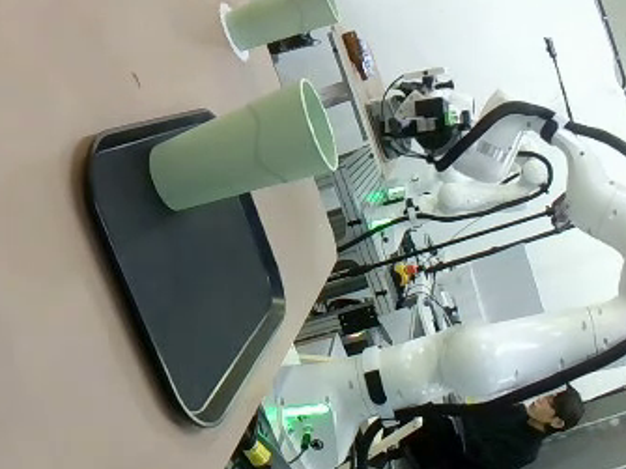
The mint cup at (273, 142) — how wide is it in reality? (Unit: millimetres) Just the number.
67

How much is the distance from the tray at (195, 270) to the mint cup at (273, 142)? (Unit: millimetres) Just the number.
160

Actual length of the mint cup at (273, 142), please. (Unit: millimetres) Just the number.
165

